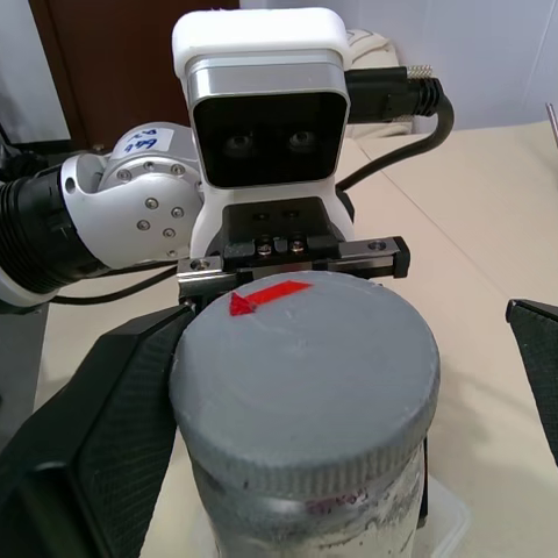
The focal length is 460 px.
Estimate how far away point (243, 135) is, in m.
0.125
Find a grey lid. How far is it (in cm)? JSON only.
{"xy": [305, 395], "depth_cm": 7.3}
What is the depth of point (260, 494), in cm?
6.8
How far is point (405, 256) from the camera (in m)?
0.147
